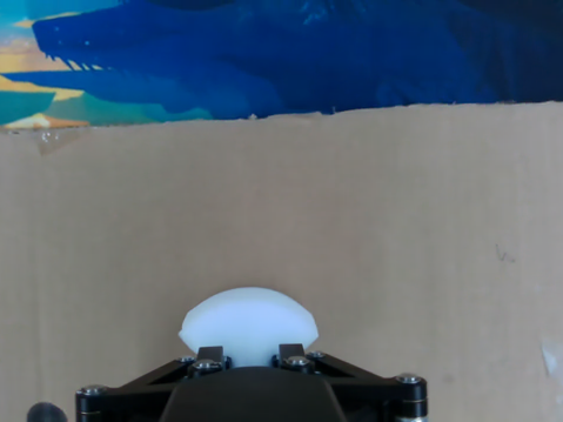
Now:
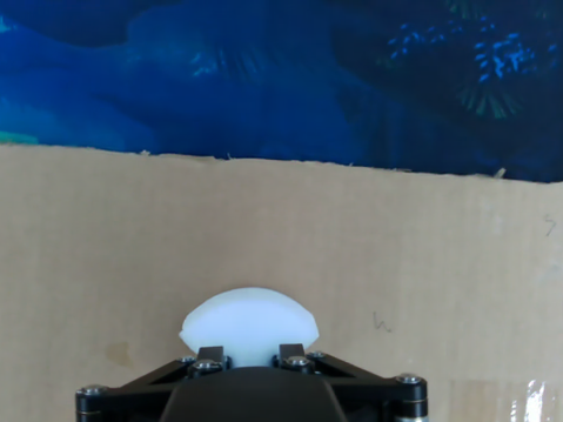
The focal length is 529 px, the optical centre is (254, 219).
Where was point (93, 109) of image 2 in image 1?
[212, 71]
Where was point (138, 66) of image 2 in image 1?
[250, 23]
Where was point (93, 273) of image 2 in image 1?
[234, 228]
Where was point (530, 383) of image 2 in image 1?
out of view
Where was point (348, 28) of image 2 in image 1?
out of view
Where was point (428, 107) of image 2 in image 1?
[537, 26]
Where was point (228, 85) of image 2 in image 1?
[340, 29]
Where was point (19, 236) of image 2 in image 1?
[159, 202]
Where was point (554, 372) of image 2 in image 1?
out of view
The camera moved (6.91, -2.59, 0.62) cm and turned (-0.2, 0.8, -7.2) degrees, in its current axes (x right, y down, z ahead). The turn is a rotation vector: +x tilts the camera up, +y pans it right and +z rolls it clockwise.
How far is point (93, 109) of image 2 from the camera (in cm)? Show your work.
Same point in image 1: (212, 71)
Lens distortion: small
Without the rotation = (212, 71) rotated by (0.2, -0.8, 7.2) degrees = (224, 64)
Disparity in x = 224 - 93 = 131 px
Pixels from centre = 224 - 254 = -30 px
Depth = (focal length * move right - pixels from centre * move ahead) / disparity = (529 * 6.91 - (-30) * 0.62) / 131 = (3655.39 - (-18.6)) / 131 = 3673.99 / 131 = 28.0 cm
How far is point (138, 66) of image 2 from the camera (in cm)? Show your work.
Same point in image 1: (250, 23)
Lens distortion: small
Without the rotation = (250, 23) rotated by (0.2, -0.8, 7.2) degrees = (267, 22)
Disparity in x = 267 - 138 = 129 px
Pixels from centre = 267 - 254 = 13 px
Depth = (focal length * move right - pixels from centre * move ahead) / disparity = (529 * 6.91 - 13 * 0.62) / 129 = (3655.39 - 8.06) / 129 = 3647.33 / 129 = 28.3 cm
